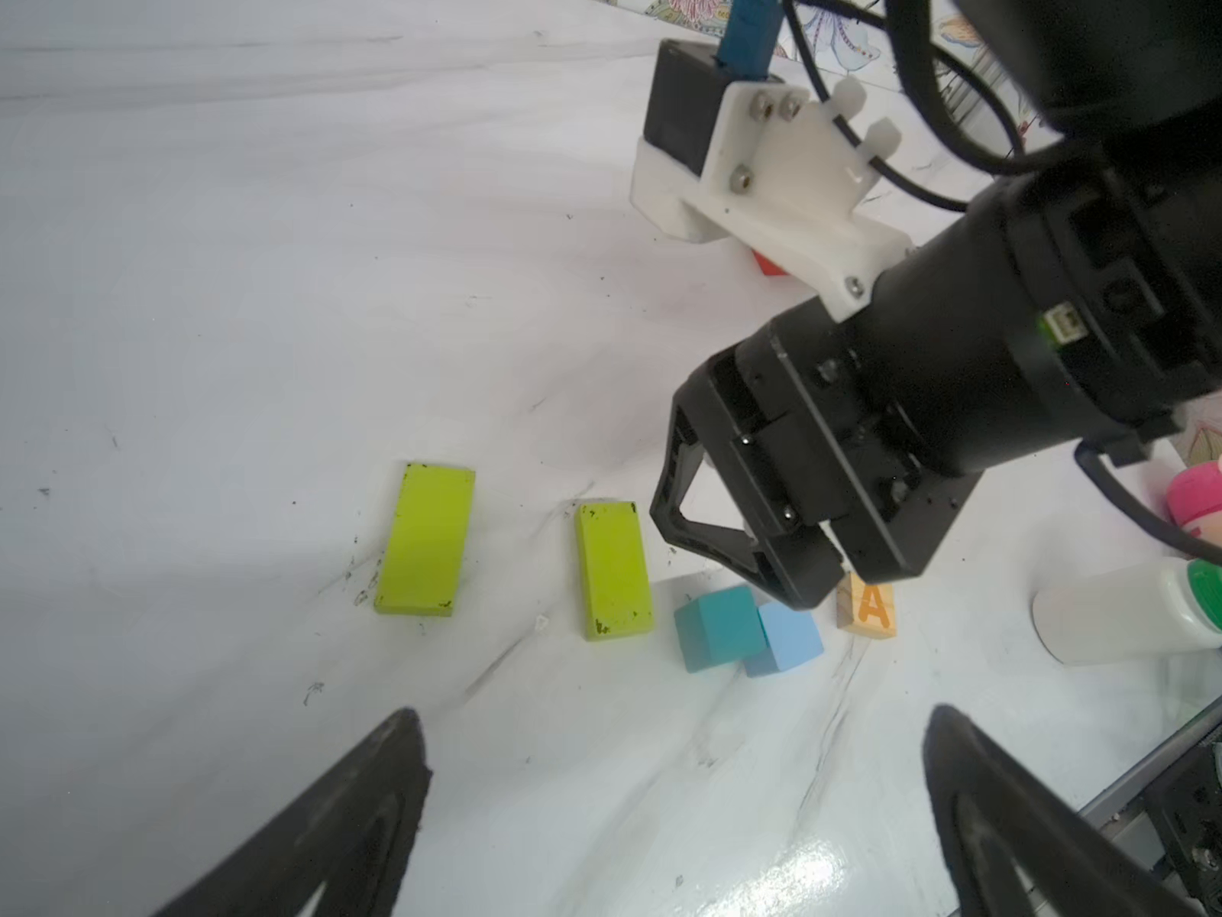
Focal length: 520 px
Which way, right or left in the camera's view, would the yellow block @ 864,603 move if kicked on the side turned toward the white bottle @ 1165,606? left
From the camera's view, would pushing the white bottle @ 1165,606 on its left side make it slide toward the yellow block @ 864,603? no
